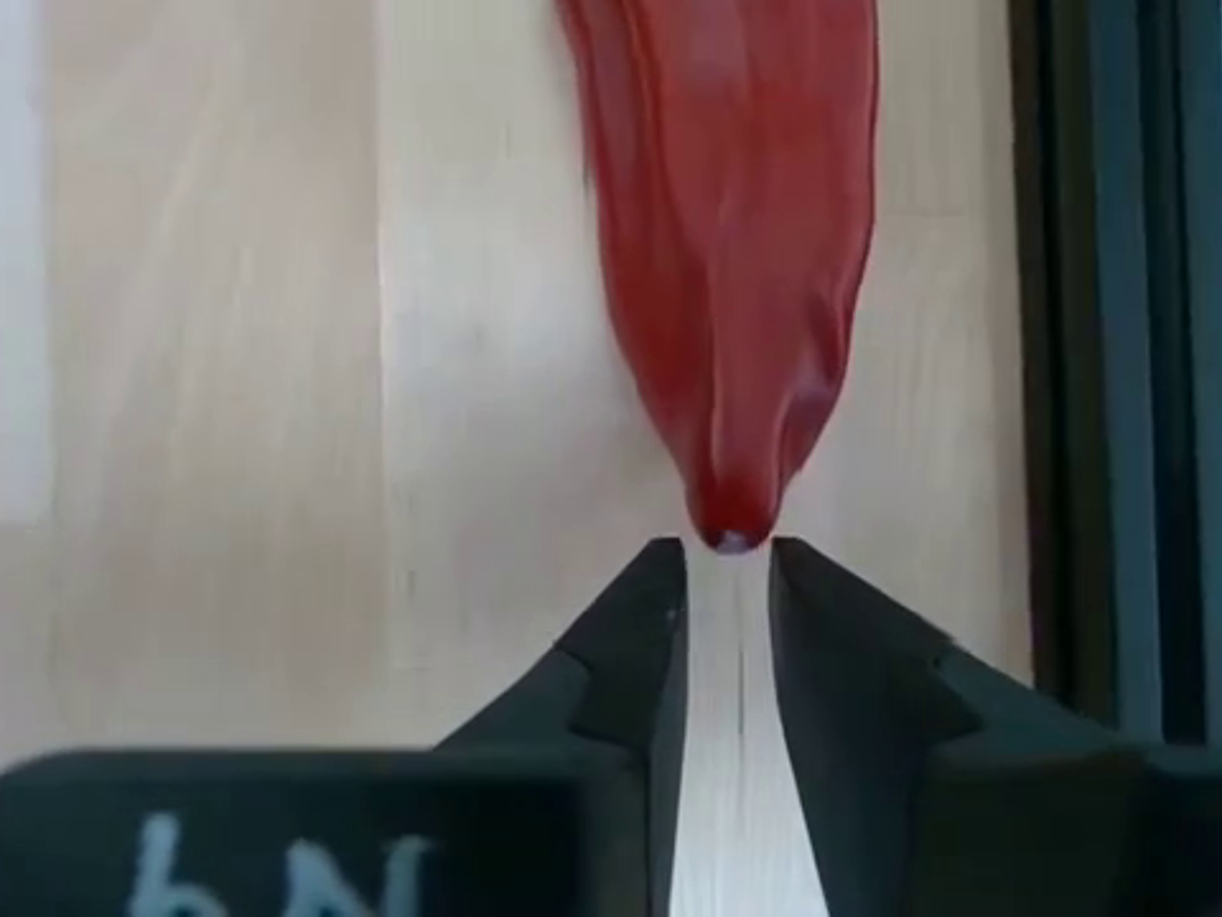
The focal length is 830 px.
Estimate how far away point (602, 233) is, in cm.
11.7
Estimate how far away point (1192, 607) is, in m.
0.123
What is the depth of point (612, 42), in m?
0.114
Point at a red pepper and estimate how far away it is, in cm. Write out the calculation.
Pixel: (729, 85)
Endpoints: (604, 276), (861, 276)
Size in pixels = 861 - 604 = 257 px
Actual size: about 3.5 cm
Distance from the camera = focal length * actual size / size in pixels = 830 * 3.5 / 257 = 11.3 cm
